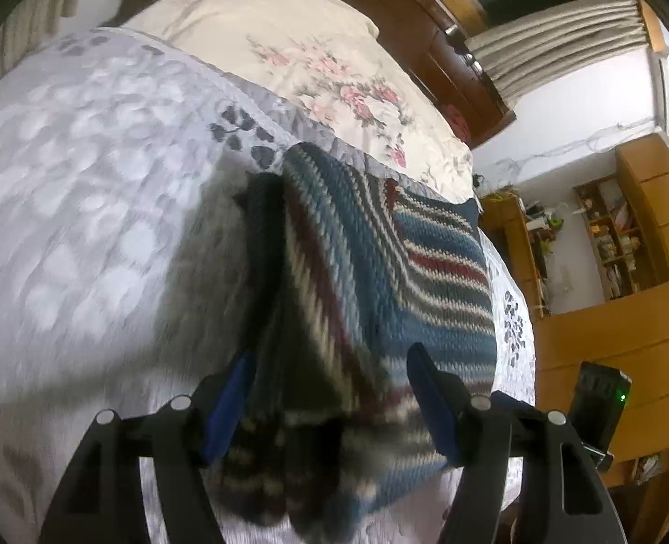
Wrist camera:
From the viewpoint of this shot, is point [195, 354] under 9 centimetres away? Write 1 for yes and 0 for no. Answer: 0
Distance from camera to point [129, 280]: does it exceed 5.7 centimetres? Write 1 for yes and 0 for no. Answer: 1
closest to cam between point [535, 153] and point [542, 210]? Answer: point [535, 153]
